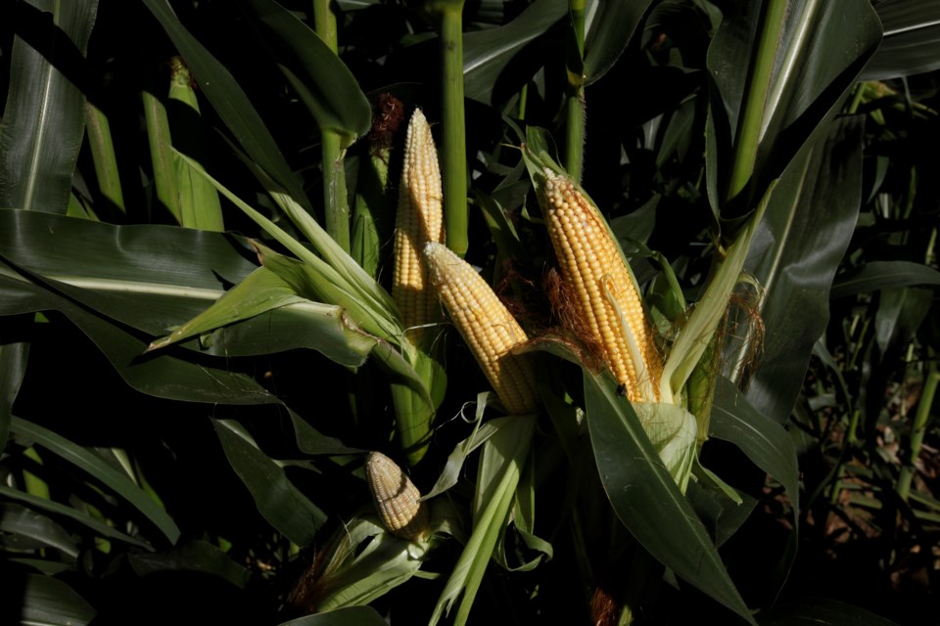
Of the small corn ear near (x=417, y=226) and the green corn leaf near (x=99, y=473), the one with the larger depth is the green corn leaf.
The true width of the small corn ear near (x=417, y=226) is 1.4 in.
The broad green leaf near (x=801, y=260) measures 2.9 in across.
